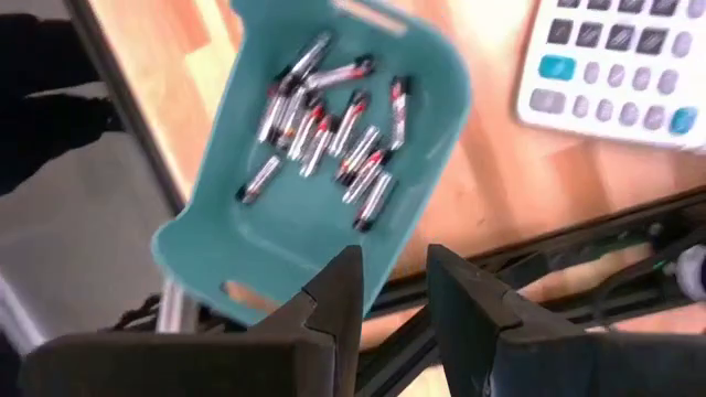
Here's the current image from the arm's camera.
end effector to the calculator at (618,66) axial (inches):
5.7
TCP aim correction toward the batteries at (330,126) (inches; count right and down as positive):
-1.2, -0.5
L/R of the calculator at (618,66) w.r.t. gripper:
right
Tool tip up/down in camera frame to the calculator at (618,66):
up
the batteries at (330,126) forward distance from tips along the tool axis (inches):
7.0
